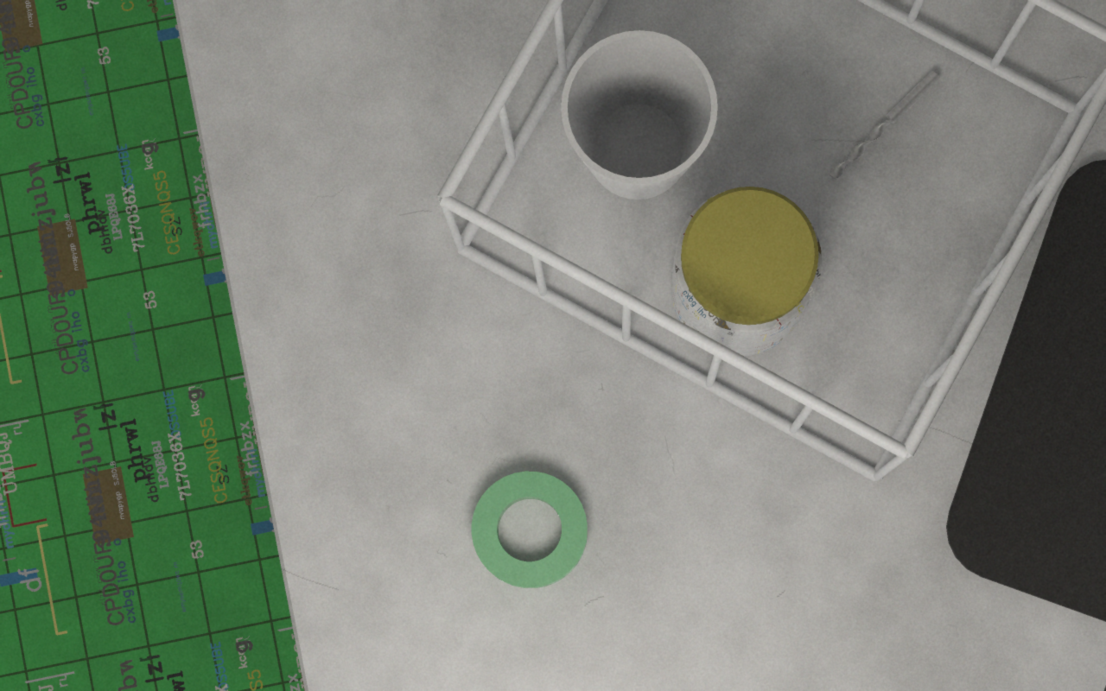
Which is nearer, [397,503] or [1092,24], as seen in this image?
[1092,24]

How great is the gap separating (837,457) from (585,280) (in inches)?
7.99

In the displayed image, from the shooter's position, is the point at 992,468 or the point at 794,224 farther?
the point at 992,468

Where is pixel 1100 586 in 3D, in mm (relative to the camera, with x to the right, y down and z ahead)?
(269, 118, 1385)

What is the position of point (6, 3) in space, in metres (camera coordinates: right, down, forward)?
(-0.463, -0.290, 2.391)

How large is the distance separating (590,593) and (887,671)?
15.2 centimetres

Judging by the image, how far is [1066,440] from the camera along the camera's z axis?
1.39 meters

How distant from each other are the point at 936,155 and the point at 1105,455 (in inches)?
6.80

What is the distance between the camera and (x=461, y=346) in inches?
55.75

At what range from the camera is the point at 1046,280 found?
1.40m

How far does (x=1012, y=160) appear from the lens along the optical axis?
1.42 metres

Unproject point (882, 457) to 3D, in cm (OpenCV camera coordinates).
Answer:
(16.3, 5.5, 139.8)

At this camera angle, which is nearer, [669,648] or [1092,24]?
[1092,24]

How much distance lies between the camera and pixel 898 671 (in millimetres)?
1392

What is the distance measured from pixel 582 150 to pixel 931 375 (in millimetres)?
205

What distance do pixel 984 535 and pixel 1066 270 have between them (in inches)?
5.44

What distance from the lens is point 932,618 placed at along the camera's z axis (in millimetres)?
1395

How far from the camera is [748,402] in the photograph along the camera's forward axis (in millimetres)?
1403

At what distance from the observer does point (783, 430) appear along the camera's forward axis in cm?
140.2

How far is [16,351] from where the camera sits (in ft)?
7.73

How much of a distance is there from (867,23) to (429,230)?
9.66 inches
